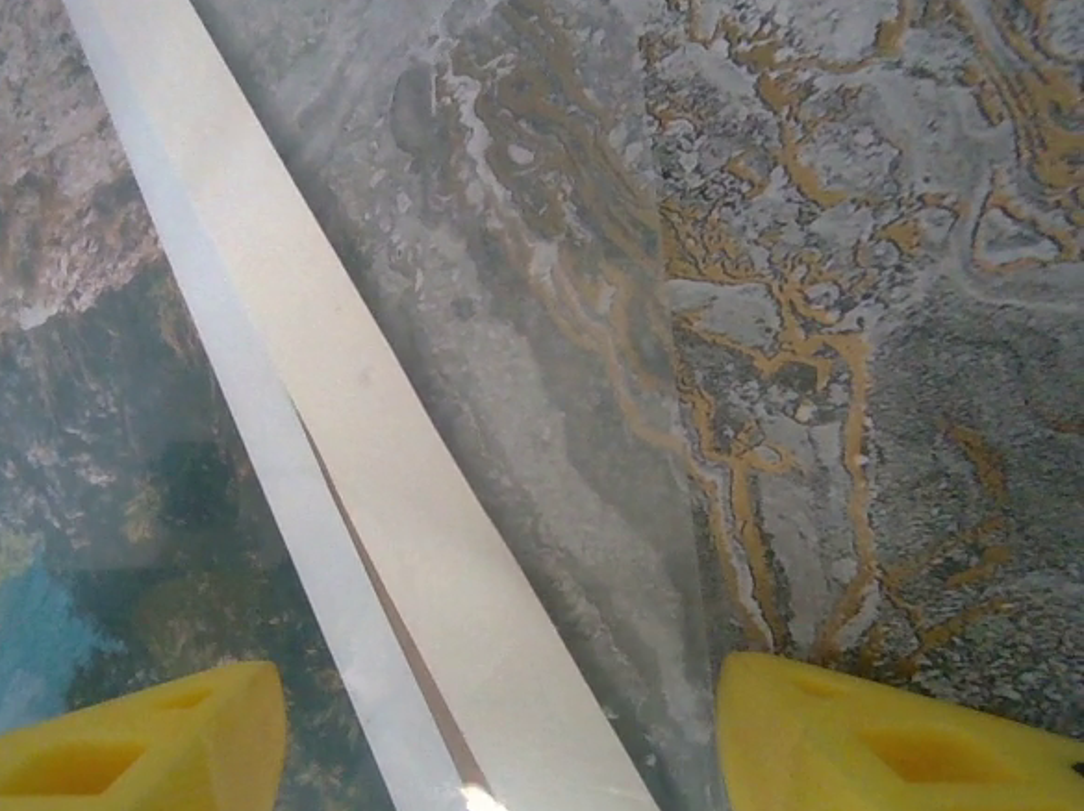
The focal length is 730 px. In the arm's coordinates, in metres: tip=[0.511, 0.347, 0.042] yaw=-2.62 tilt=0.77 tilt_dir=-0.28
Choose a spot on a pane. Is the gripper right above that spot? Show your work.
Pane: pixel (93, 556)
Where the gripper would land: (567, 661)
Gap right in the image ~ -0.131 m
Gap up in the image ~ 0.011 m
Image right, in the arm's axes = (cos(yaw), sin(yaw)) = (cos(-2.62), sin(-2.62)) = (-0.867, -0.498)
Image up, in the arm's axes = (-sin(yaw), cos(yaw)) = (0.498, -0.867)
Move = gap right * image right + gap up * image up = -0.131 * (-0.867, -0.498) + 0.011 * (0.498, -0.867) = (0.119, 0.056) m
Goal = tip + move = (0.511, 0.347) + (0.119, 0.056) = (0.630, 0.403) m
Length of the move = sqrt(0.119**2 + 0.056**2) = 0.132 m
Lined up (within 0.02 m)? 0.132 >= 0.02, so no
